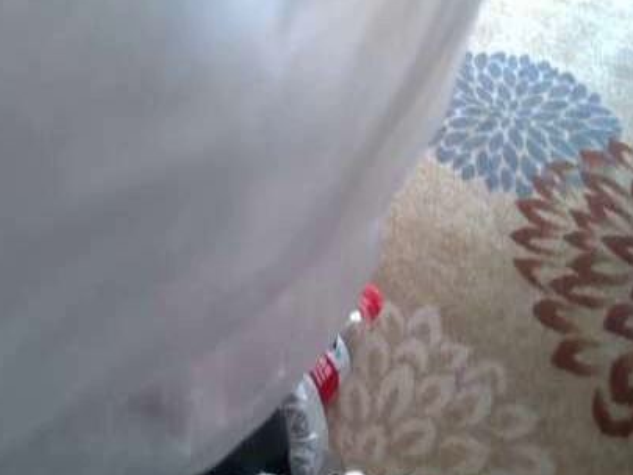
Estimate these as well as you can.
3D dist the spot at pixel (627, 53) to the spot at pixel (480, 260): 0.61 m
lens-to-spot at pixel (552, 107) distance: 0.97 m
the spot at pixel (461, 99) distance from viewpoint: 0.98 m
